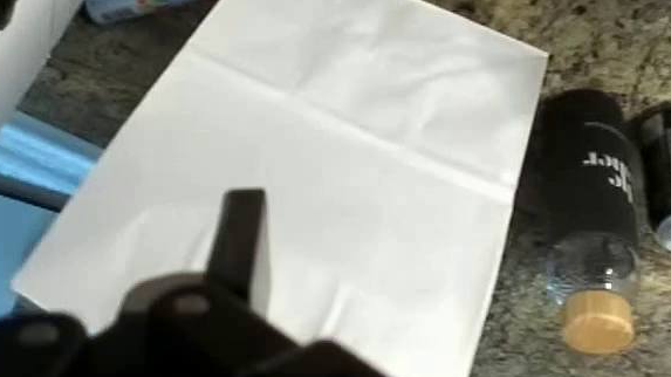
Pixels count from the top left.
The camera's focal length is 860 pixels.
For this image, determine the depth of point (508, 200). Measure in millimeters.
534 millimeters.
Can you tell if point (105, 253) is more than 600 millimeters away from the camera? (yes/no)
No.
Let me know the depth of point (223, 361). Measure in millimeters.
104 millimeters.
How far is point (168, 84) from me, looking through this camera? Measure in millimeters.
521 millimeters.
Checking: how far is point (168, 84) from point (105, 253)? Measure in millimeters.
125 millimeters.
Nearer to camera: point (628, 273), or point (435, 218)?
Point (435, 218).
For the log: distance between point (628, 273) and point (435, 218)? Measure in millimeters.
200 millimeters.
